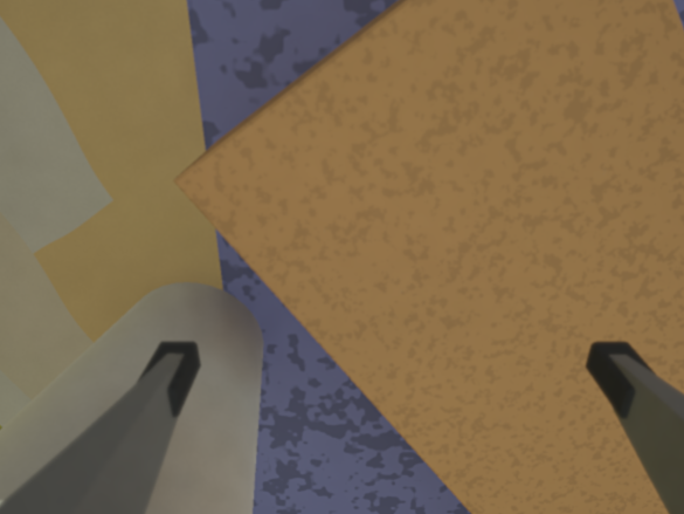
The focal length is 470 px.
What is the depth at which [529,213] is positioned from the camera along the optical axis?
120 millimetres

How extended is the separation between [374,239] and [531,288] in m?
0.05

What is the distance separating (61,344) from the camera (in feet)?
0.65

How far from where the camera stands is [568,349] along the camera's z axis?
0.14 metres

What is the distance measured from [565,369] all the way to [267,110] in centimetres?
11.3

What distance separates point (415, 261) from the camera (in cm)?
12.6

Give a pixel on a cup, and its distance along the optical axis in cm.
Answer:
(204, 430), 12.1 cm

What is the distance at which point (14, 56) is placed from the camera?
0.490 feet

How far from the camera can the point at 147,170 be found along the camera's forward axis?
0.543 feet

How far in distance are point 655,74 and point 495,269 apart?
0.06 m

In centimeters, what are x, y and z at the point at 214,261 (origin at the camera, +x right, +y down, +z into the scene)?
(-4.9, 0.2, 18.1)

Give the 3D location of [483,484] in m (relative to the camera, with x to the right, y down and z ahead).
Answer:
(0.049, 0.078, 0.164)

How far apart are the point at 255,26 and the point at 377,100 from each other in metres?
0.06

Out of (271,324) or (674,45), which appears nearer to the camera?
(674,45)

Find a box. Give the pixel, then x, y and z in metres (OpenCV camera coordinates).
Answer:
(495, 226), at (0.039, -0.008, 0.121)

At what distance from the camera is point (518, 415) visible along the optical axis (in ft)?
0.49

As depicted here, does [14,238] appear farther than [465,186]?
Yes

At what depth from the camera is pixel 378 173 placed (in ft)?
0.38

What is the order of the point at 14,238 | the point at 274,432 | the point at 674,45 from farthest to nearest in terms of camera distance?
1. the point at 274,432
2. the point at 14,238
3. the point at 674,45
